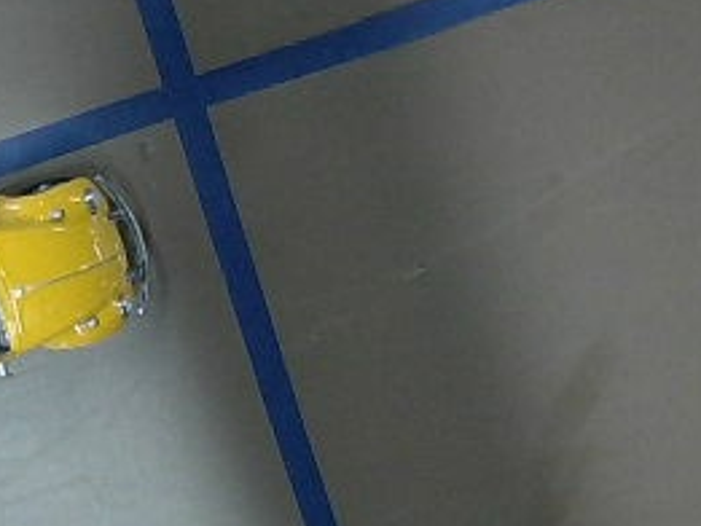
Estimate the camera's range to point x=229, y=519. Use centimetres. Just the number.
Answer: 40.2
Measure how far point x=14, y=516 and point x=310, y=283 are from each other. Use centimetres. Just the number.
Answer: 12.1
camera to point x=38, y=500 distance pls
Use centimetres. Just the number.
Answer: 38.9
